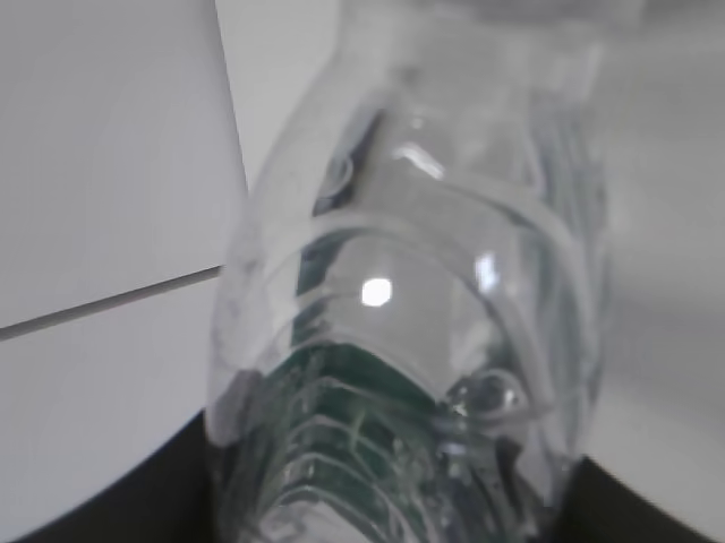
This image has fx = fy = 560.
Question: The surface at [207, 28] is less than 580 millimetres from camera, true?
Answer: Yes.

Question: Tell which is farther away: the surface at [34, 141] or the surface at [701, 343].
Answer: surface at [34, 141]

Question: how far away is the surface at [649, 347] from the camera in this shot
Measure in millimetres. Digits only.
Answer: 210

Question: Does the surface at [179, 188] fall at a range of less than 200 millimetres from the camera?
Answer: No.

